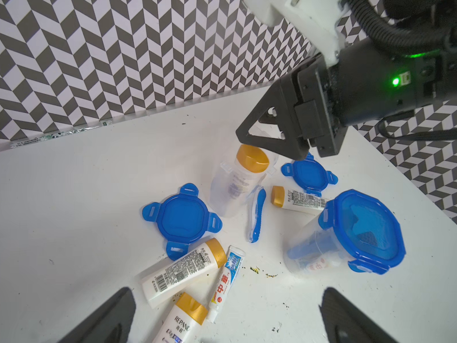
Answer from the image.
Of the lidded tub @ 311,252 and the toothbrush, the fingertips are closer to the lidded tub.
Relative to the camera, the open tub @ 224,195 sits at a depth of 299 mm.
The side of the gripper that the white bottle is on is the right.
Depth-wise, along the approach, the white bottle lies in front of the fingers by 165 mm.
To be level with the toothpaste tube, the gripper must still advance 132 mm.
Horizontally, the toothpaste tube is offset from the gripper to the right.
